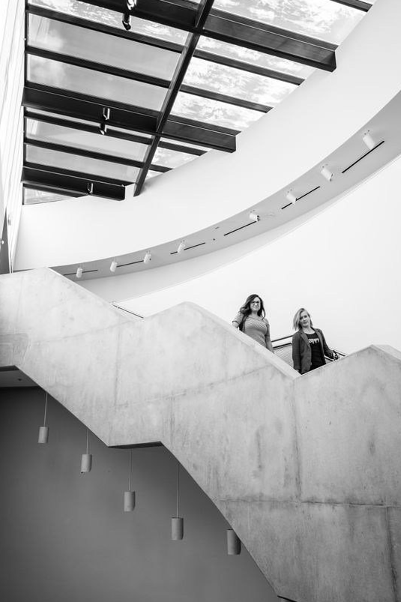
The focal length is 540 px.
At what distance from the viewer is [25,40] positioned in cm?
1114

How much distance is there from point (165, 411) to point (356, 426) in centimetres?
316

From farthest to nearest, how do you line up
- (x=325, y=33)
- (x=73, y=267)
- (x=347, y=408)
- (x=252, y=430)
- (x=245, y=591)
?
(x=73, y=267)
(x=325, y=33)
(x=245, y=591)
(x=252, y=430)
(x=347, y=408)

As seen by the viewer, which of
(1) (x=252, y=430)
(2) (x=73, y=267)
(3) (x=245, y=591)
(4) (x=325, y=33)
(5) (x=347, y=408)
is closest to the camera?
(5) (x=347, y=408)

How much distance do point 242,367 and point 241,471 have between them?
43.6 inches

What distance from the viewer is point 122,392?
25.3ft

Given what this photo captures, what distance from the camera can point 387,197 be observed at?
8.53 metres

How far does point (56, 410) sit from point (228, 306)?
458 centimetres

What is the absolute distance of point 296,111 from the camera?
1213 centimetres

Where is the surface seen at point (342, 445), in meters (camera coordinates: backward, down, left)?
(-4.55, 1.21, -1.20)

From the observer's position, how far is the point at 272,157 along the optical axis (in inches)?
498

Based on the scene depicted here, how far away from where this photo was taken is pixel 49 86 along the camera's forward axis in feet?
41.1

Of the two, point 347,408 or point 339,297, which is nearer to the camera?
point 347,408

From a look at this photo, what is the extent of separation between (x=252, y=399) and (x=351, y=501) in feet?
5.54

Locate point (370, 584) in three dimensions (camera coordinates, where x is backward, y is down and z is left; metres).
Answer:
(-4.11, 2.13, -1.28)

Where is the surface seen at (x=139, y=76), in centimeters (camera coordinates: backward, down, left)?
(-1191, -507, 139)

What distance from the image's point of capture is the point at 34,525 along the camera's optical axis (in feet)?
33.4

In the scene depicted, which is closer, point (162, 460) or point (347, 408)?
point (347, 408)

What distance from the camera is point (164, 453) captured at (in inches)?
402

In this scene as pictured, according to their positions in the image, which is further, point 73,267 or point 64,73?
point 73,267

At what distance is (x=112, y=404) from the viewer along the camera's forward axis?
7.81 meters

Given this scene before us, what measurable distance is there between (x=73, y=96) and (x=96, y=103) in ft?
1.86

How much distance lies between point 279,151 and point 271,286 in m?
3.27
